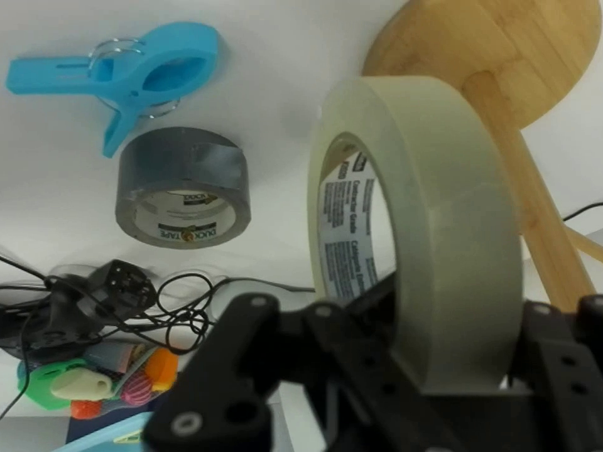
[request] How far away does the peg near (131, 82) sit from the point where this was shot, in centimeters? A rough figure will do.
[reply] 28
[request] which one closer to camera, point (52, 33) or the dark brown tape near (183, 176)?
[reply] point (52, 33)
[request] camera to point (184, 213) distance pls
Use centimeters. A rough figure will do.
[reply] 42
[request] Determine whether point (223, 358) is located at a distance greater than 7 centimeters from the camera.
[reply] yes
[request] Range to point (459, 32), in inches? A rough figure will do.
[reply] 11
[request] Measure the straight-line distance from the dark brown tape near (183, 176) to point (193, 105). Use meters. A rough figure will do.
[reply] 0.05
